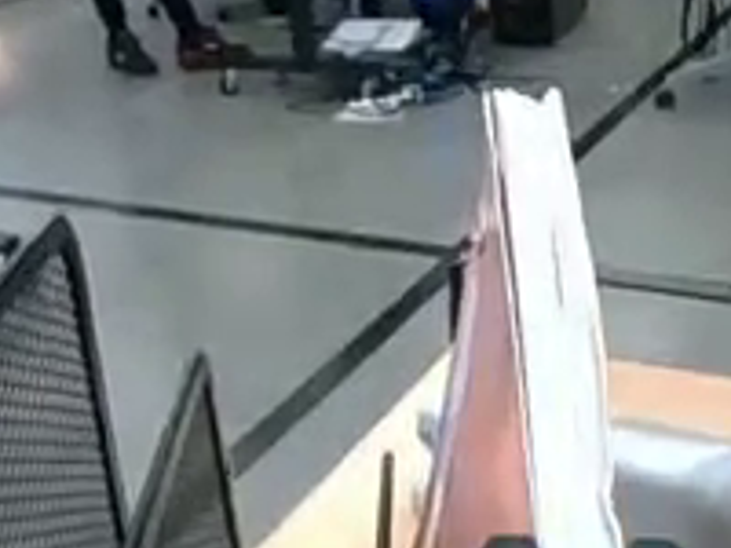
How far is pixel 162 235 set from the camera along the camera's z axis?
302.6 centimetres

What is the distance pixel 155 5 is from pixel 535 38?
4.601ft

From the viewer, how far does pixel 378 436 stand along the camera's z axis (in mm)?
407

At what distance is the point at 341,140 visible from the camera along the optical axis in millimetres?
3602

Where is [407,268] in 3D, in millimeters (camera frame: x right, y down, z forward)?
(103, -8, 2760)

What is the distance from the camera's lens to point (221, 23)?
4369 mm

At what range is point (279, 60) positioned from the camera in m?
4.005

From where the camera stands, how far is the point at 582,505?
0.102 m

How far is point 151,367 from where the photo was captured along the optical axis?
242.5cm

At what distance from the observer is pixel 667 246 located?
9.071 feet

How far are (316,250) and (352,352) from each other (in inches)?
21.19

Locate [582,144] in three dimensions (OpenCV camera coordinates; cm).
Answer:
(63.5, -37.1, 343.6)

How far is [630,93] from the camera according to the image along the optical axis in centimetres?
375.2

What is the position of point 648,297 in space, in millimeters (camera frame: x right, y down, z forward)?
(615, 53, 2526)
